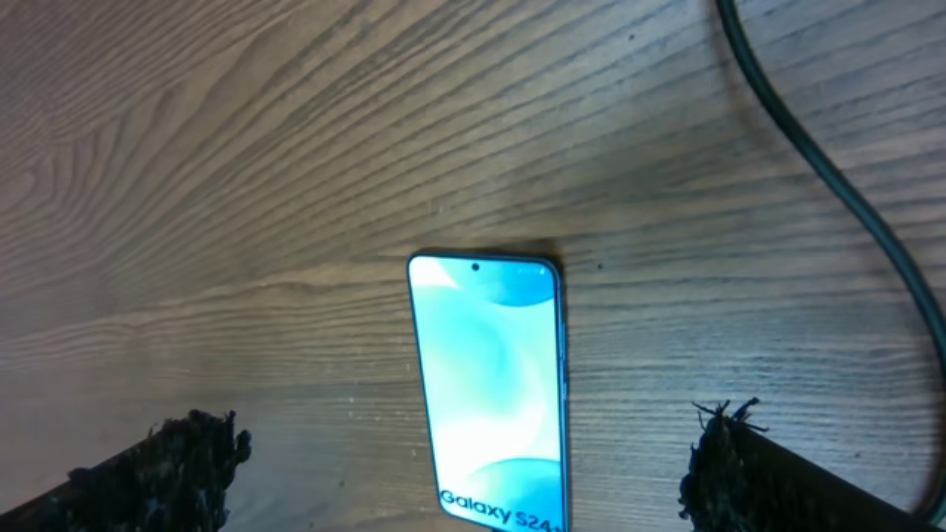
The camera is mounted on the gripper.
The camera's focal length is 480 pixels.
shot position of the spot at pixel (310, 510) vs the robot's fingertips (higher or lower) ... lower
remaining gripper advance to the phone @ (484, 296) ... 0.12 m
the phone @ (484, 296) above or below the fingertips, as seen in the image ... above
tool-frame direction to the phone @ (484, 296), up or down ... down
